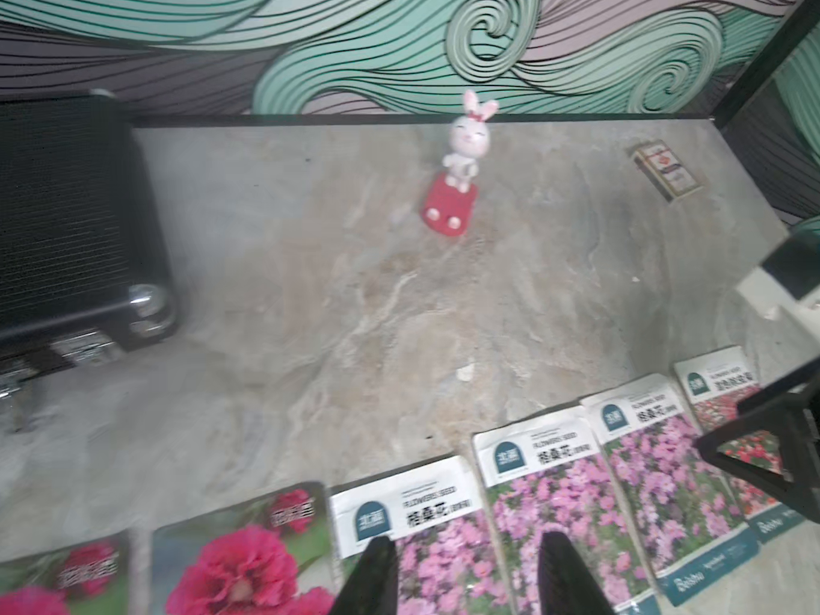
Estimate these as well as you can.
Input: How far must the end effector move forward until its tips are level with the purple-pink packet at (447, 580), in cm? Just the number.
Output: 12.1
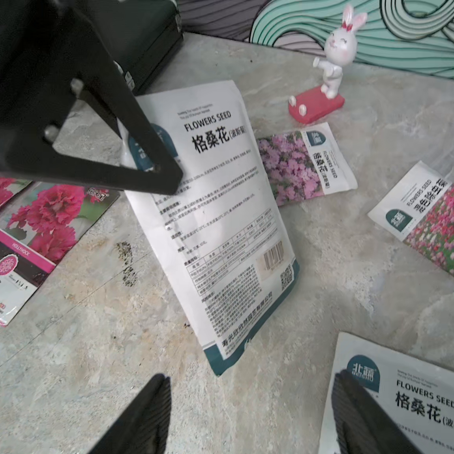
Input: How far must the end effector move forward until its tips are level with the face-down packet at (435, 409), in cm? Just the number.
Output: 6.9
